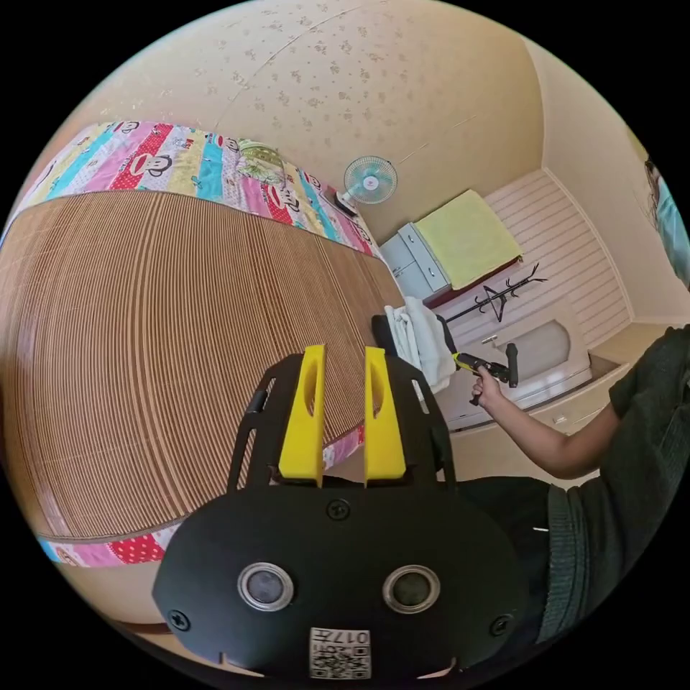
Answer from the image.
Point (383,188) or point (388,328), which one's closer?
point (388,328)
How far does point (339,374) lie from the point of view of this shot in inches? Round it. Just the number.
25
Say whether point (281,214) is located less than 60 inches from the camera that shot this. (Y/N)
Y
Under 110 inches from the camera, point (370,271)? (Y/N)
Y
Which lies at the greater depth: point (379,190) or point (513,261)?
point (513,261)
